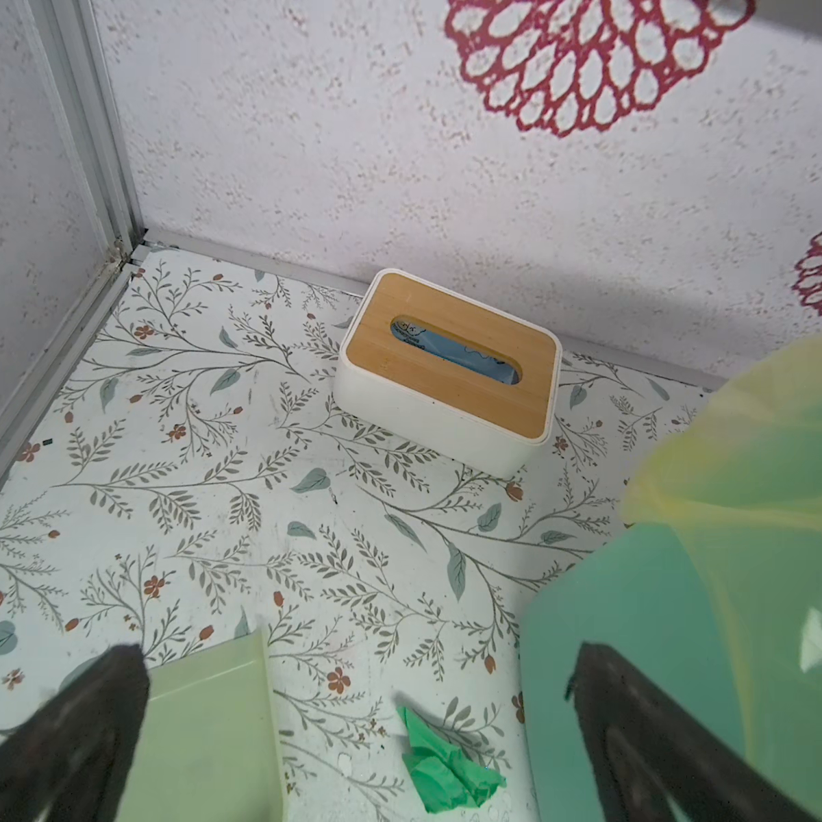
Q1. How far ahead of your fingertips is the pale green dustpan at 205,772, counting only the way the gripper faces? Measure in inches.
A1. I'd say 3.6in.

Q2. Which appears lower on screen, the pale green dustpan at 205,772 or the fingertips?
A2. The pale green dustpan at 205,772 is lower in the photo.

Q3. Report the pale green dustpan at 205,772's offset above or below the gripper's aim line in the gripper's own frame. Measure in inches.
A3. Move 8.4in down.

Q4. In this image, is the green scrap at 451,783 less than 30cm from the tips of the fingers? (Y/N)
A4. Y

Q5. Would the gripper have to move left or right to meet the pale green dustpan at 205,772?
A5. Left, no doubt.

